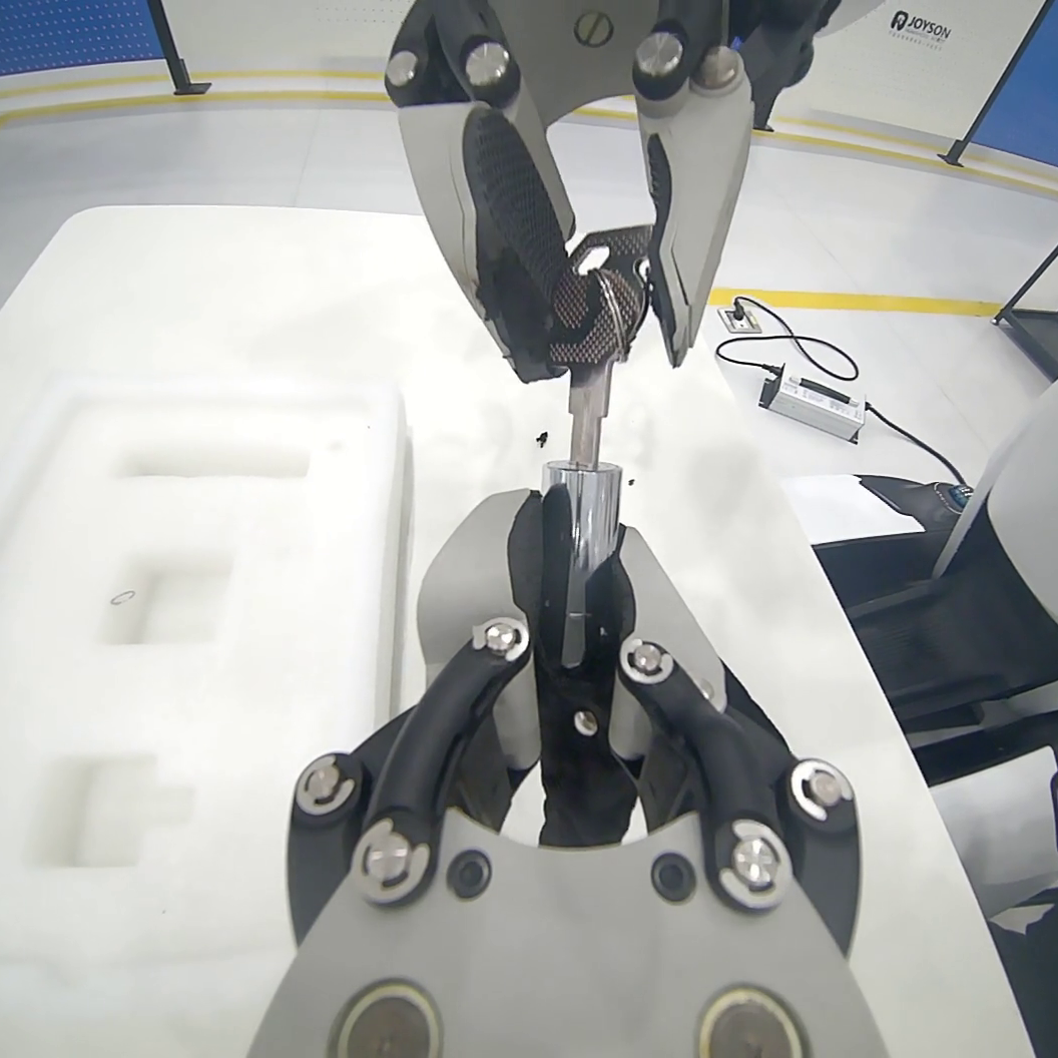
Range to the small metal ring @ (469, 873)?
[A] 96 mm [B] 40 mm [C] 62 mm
C
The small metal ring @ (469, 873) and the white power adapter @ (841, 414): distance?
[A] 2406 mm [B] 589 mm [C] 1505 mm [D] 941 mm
C
